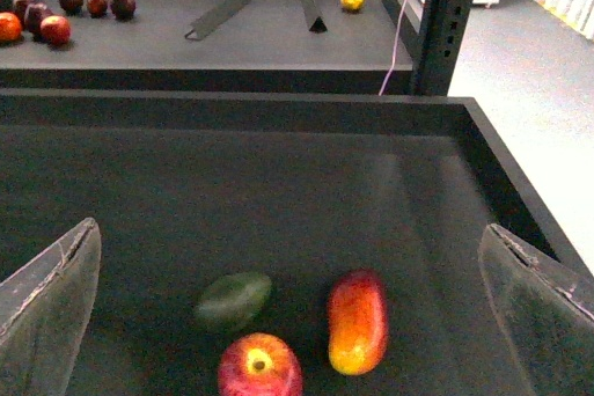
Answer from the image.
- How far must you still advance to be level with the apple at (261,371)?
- 0.182 meters.
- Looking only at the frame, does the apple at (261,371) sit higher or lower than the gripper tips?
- Lower.
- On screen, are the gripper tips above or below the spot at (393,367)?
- Above.
